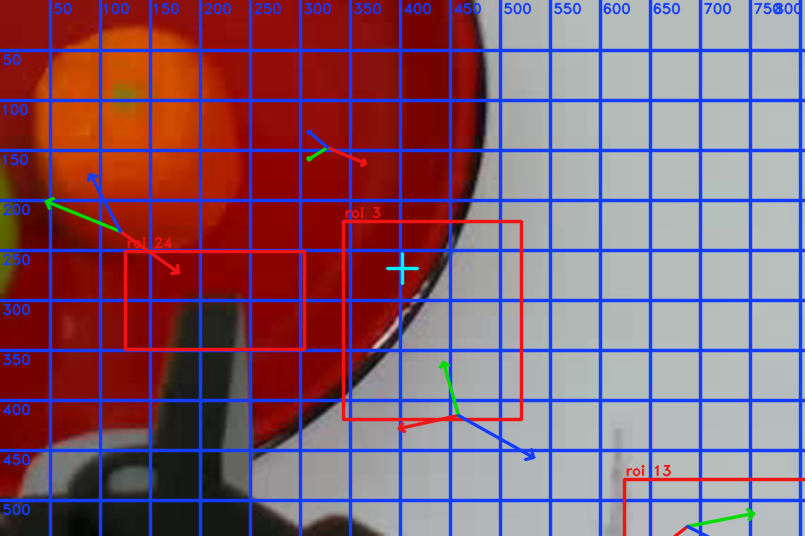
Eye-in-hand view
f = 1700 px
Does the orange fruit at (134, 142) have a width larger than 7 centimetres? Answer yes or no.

no

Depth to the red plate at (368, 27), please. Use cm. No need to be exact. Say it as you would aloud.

fifty-two centimetres

